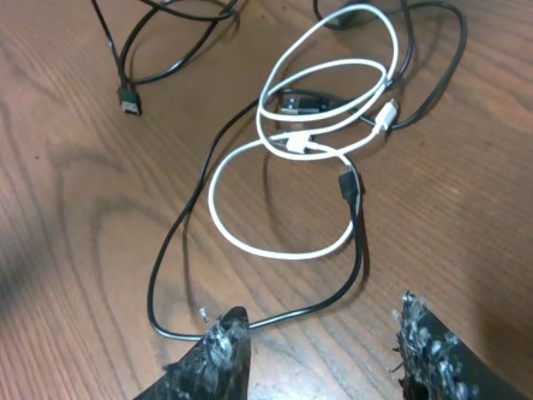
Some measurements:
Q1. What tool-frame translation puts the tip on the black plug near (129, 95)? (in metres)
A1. Left 0.173 m / up 0.017 m / forward 0.293 m.

